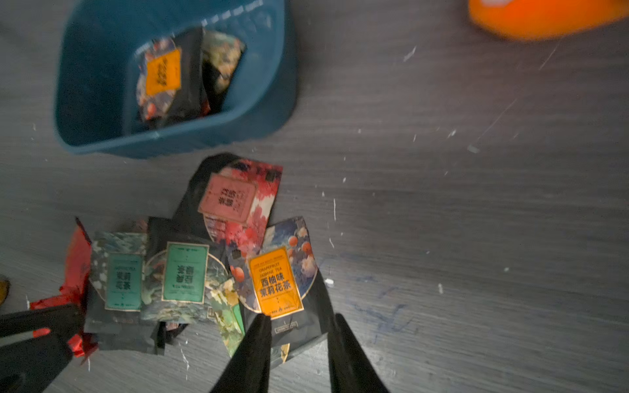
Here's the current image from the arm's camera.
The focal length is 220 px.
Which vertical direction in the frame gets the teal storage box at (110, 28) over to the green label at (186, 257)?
down

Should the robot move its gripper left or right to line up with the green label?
left

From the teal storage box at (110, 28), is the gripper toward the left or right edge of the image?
right

